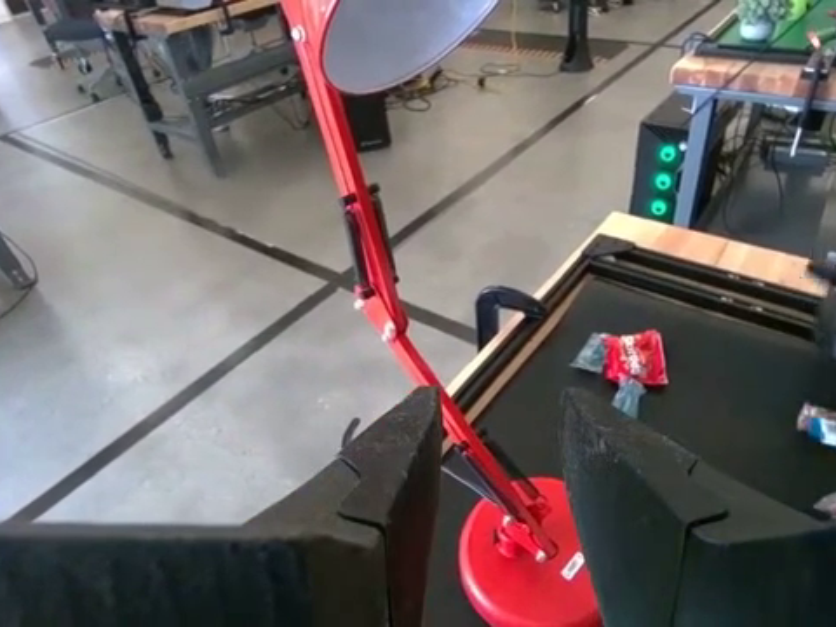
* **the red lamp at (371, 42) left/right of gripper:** left
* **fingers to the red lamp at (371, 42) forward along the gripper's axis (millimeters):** 218
